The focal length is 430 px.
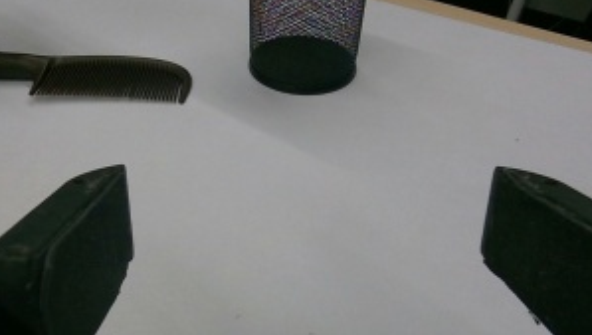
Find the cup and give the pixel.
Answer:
(305,6)

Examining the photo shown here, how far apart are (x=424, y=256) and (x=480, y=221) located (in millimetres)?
42

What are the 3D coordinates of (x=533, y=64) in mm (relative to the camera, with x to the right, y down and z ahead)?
(192, -84, 359)

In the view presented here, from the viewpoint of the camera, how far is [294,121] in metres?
0.28

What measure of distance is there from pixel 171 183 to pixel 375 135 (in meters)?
0.13

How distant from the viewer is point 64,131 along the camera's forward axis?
0.26 m

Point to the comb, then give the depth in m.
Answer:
(113, 74), 0.304 m

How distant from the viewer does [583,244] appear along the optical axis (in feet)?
0.24

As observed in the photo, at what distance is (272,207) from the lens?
225 mm

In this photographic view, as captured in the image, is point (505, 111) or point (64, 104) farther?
point (505, 111)

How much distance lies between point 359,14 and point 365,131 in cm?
8.0

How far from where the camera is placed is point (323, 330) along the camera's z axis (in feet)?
0.58

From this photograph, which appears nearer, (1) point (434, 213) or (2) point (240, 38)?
(1) point (434, 213)

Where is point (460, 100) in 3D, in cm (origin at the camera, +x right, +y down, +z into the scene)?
(11.6, -4.8, 31.3)

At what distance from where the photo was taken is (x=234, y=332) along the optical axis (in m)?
0.17

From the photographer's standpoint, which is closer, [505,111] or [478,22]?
[505,111]

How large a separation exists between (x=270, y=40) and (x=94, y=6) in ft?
0.74

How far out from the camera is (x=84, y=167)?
0.24 meters

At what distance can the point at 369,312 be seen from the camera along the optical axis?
0.18 metres
